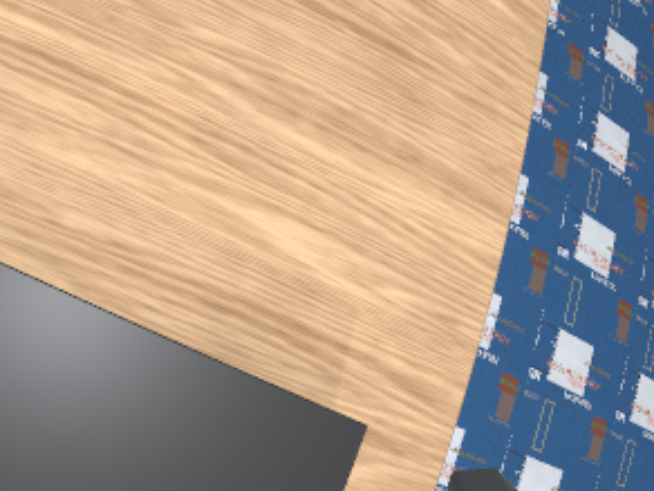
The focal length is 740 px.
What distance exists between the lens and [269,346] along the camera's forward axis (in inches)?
10.90

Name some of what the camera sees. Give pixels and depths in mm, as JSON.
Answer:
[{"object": "box", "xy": [39, 451], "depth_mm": 205}]

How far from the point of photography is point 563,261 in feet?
4.35

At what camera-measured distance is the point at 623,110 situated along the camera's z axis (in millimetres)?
1488

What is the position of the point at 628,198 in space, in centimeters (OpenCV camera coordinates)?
(62.5, -10.2, 143.8)

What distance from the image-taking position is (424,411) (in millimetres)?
299

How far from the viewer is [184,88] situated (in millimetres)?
284

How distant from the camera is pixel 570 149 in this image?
1392 millimetres

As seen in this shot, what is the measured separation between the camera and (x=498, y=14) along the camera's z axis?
0.36 meters

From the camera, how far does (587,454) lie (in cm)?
127.3
